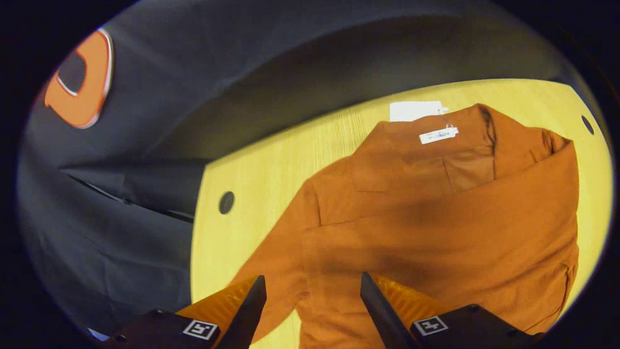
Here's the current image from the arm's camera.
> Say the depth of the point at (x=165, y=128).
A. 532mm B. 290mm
B
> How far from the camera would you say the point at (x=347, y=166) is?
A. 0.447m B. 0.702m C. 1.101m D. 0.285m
D
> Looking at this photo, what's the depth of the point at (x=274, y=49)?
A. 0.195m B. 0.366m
A
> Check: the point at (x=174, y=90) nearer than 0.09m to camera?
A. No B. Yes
A
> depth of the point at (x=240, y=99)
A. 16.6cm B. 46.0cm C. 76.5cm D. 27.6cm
D
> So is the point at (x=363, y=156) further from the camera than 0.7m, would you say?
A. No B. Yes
A
